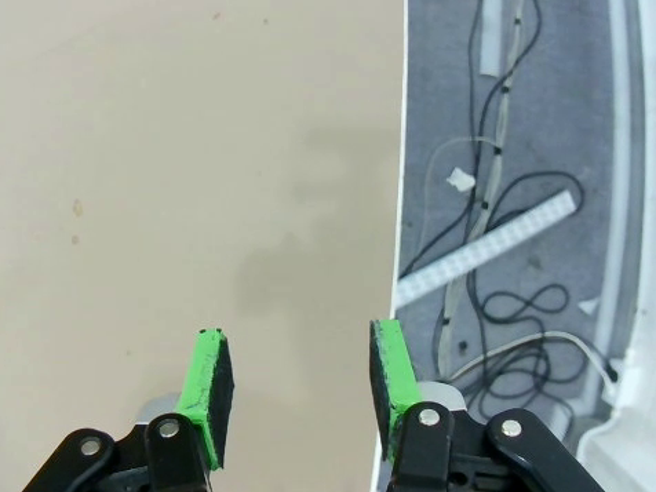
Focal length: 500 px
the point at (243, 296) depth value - 33.4 cm
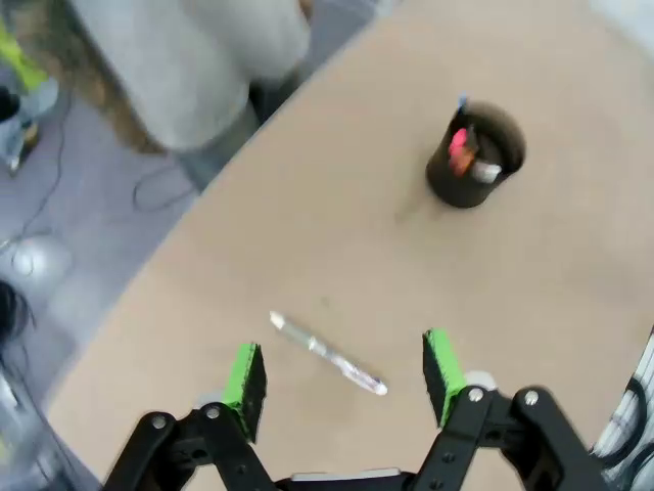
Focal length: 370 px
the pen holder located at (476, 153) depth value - 31.5 cm
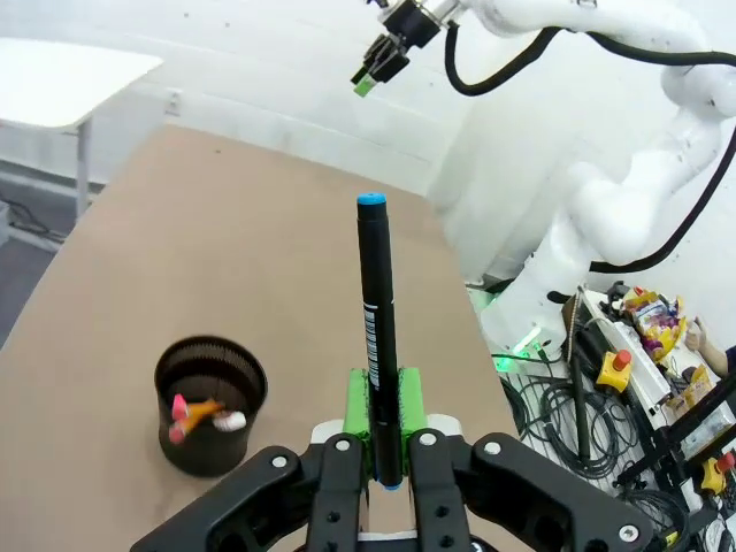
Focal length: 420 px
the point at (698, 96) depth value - 49.9 cm
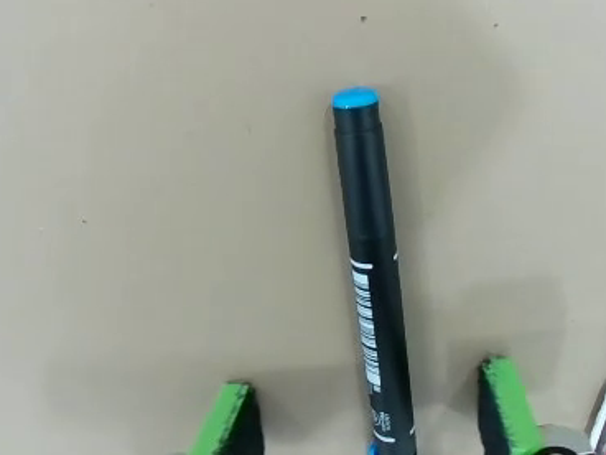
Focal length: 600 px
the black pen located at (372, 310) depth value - 13.0 cm
